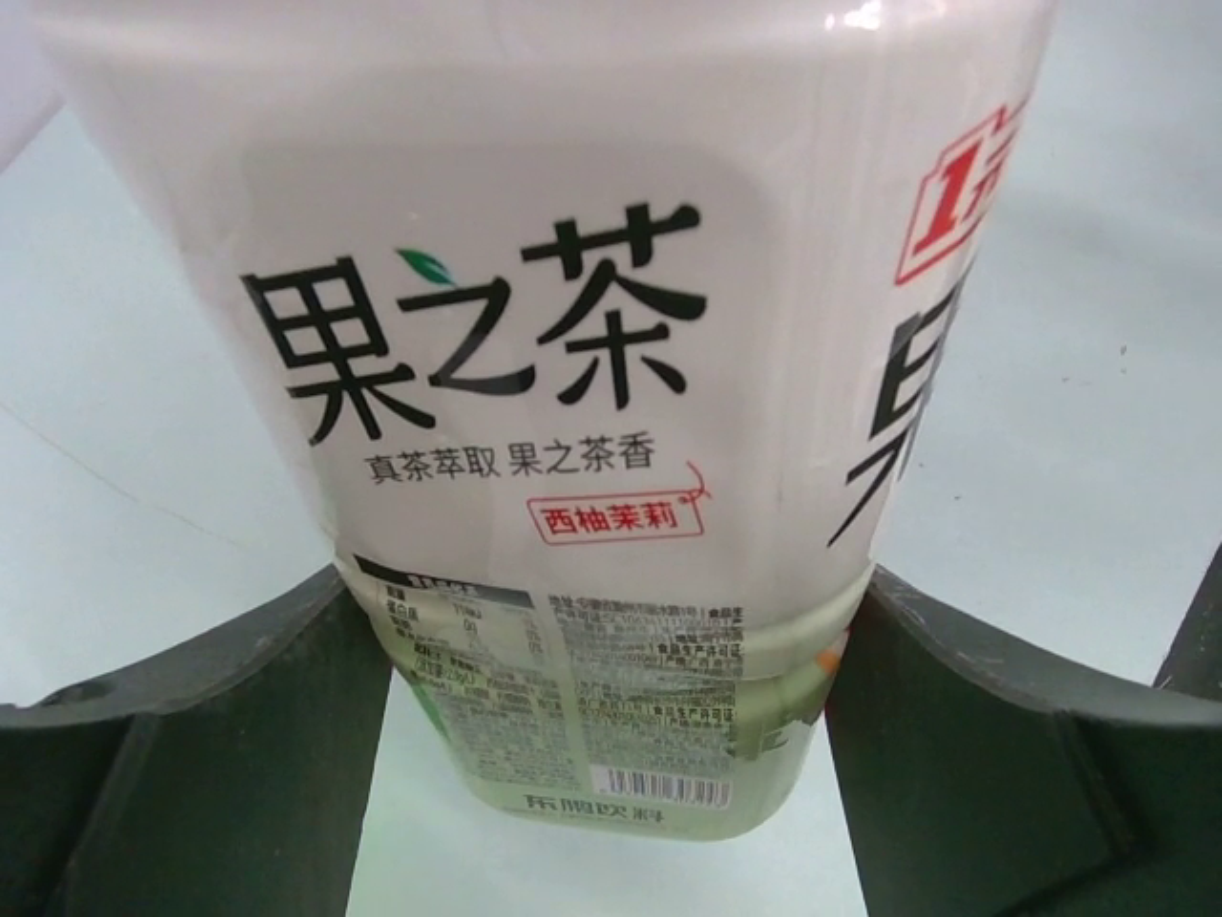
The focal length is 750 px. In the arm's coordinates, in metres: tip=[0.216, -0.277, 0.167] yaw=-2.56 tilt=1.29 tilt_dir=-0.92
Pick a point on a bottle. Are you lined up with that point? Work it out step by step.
Bottle: pixel (579, 285)
Going straight down, the gripper lands at: (608, 552)
Gap right in the image ≈ 0.020 m, ignoring height (the point only appears left of the landing spot because of the viewpoint)
Gap up in the image ≈ -0.006 m, ignoring height (the point only appears above the landing spot because of the viewpoint)
Image right, in the arm's axes = (cos(yaw), sin(yaw)) = (cos(-2.56), sin(-2.56)) = (-0.836, -0.549)
Image up, in the arm's axes = (-sin(yaw), cos(yaw)) = (0.549, -0.836)
Move = gap right * image right + gap up * image up = 0.020 * (-0.836, -0.549) + (-0.006) * (0.549, -0.836) = (-0.020, -0.006) m
New position = tip + move = (0.216, -0.277) + (-0.020, -0.006) = (0.196, -0.283) m
Distance to move = sqrt((-0.020)^2 + (-0.006)^2) = 0.021 m
Lined up (within 0.02 m)? 0.021 >= 0.02, so no
